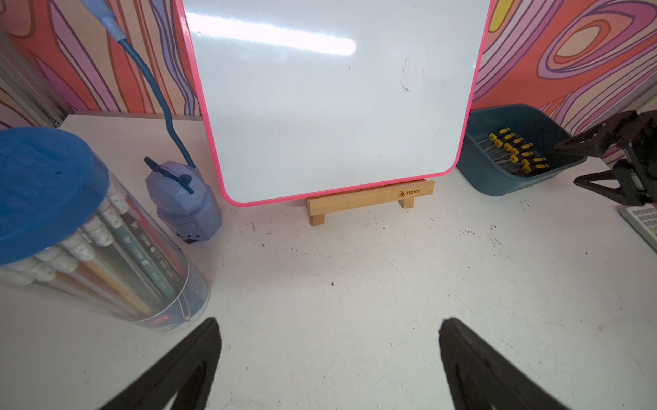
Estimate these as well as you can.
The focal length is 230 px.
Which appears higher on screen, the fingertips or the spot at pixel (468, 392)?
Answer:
the fingertips
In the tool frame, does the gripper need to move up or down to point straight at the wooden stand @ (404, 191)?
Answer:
down
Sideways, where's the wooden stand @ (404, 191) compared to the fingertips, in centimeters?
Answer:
right by 10.8 centimeters
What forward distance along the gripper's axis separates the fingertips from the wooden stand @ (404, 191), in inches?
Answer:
9.3 inches
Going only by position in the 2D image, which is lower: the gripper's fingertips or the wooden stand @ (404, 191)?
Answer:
the gripper's fingertips
